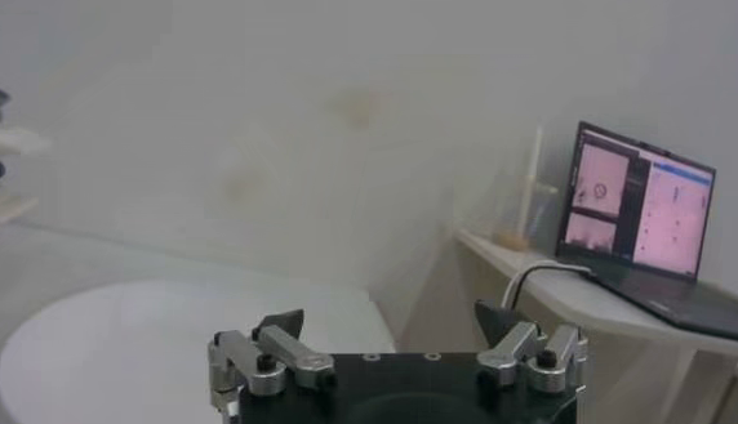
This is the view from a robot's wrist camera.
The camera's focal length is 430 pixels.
point-to-point distance the side desk near (603, 300)–the laptop near (640, 218):
33.0 centimeters
d(the spot at pixel (152, 126), the spot at pixel (65, 106)):
13.0 centimeters
measured depth of the side desk near (603, 300):
54.3 centimeters
camera-to-laptop near (640, 218) distance:
78.2 centimeters
